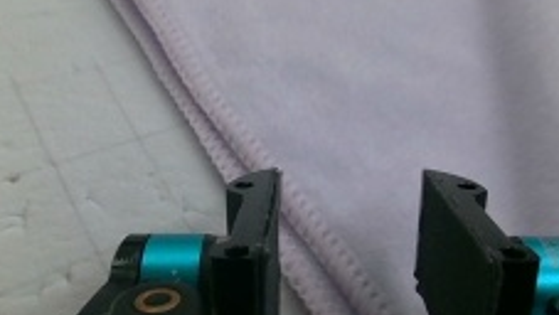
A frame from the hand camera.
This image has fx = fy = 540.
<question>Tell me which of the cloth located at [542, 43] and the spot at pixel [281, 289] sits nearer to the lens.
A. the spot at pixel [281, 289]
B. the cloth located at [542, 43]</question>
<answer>A.</answer>
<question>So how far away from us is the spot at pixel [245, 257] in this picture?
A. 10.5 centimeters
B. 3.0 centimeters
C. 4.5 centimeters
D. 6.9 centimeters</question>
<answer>D.</answer>
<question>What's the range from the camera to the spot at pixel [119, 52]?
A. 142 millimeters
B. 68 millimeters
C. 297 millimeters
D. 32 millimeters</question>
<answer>A.</answer>
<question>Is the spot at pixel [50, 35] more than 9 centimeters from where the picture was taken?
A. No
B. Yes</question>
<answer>B.</answer>
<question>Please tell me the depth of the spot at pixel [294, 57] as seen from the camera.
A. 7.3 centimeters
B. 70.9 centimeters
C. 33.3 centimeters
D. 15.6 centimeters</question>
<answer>D.</answer>
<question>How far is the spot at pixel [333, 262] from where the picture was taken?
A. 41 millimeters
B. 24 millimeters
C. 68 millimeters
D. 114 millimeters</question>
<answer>D.</answer>
